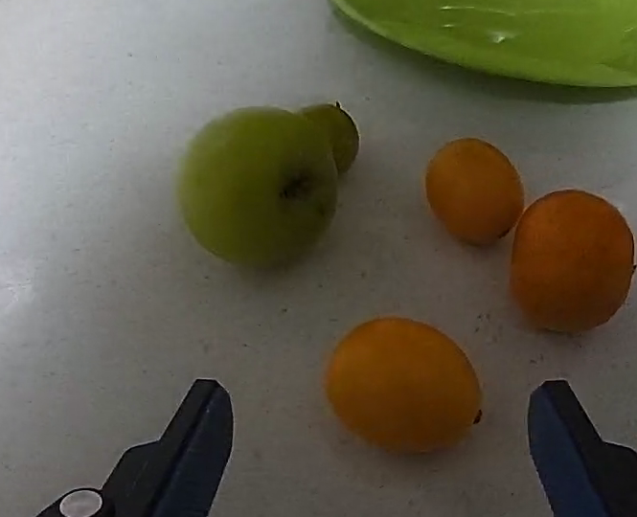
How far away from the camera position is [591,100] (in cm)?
25.5

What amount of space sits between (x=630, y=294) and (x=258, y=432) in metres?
0.128

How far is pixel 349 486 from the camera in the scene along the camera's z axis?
5.65 inches

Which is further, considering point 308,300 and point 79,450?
point 308,300

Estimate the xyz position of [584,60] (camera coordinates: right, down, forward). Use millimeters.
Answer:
(134, -101, 265)

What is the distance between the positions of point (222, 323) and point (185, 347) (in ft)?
0.045

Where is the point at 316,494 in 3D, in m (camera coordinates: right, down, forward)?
(-0.001, 0.060, 0.143)

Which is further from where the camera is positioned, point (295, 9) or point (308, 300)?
point (295, 9)

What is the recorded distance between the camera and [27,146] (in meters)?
0.244

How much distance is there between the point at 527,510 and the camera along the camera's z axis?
135 millimetres

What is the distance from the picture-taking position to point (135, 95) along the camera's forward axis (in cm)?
26.5

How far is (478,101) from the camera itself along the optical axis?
0.254 metres

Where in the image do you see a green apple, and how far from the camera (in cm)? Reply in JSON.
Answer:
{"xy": [260, 186], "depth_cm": 16.2}

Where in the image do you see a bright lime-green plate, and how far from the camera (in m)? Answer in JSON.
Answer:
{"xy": [511, 21], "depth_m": 0.299}

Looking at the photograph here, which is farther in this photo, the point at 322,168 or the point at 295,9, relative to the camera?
the point at 295,9

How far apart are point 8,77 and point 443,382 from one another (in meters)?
0.288

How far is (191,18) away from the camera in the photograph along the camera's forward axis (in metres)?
0.318

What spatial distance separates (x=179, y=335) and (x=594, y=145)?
18.6 centimetres

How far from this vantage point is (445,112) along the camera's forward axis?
247 mm
